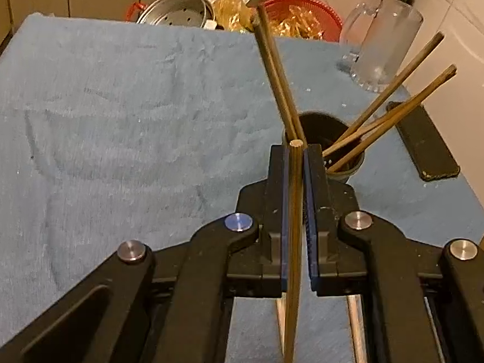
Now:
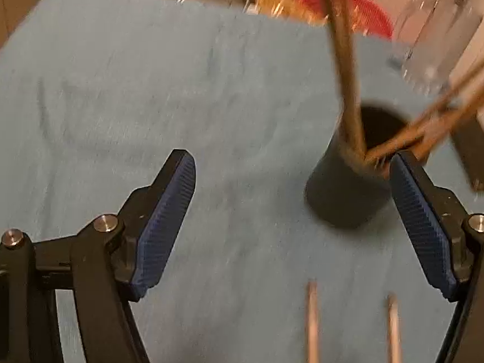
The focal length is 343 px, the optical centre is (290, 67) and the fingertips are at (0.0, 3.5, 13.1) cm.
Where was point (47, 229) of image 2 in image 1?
[50, 245]
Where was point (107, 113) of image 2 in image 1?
[88, 136]
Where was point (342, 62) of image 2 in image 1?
[275, 86]
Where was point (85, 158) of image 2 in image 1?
[75, 180]
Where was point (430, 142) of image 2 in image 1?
[366, 142]
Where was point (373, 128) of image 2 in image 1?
[316, 133]
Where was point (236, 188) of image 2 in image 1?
[205, 194]
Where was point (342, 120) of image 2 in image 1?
[285, 131]
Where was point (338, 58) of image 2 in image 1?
[275, 83]
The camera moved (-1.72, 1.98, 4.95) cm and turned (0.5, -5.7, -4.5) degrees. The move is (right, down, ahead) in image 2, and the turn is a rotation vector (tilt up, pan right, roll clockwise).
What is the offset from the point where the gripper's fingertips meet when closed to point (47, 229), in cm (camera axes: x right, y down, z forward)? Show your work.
In image 1: (50, 245)
Lens distortion: too large to triangulate
Depth by eye ≈ 20.1 cm
Right of the camera ≈ -19.6 cm
Down from the camera ≈ 13.0 cm
From the fingertips = (right, down, depth) - fingertips = (-19.6, 13.0, 20.1) - (0.0, 3.5, 13.1) = (-19.6, 9.5, 7.0) cm
Would the fingertips close on that exact spot? no
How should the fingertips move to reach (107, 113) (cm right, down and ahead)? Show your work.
In image 1: (88, 136)
Lens distortion: too large to triangulate
Depth by eye ≈ 31.5 cm
Right of the camera ≈ -18.9 cm
Down from the camera ≈ 4.7 cm
From the fingertips = (right, down, depth) - fingertips = (-18.9, 4.7, 31.5) - (0.0, 3.5, 13.1) = (-18.9, 1.2, 18.4) cm
Would the fingertips close on that exact spot? no
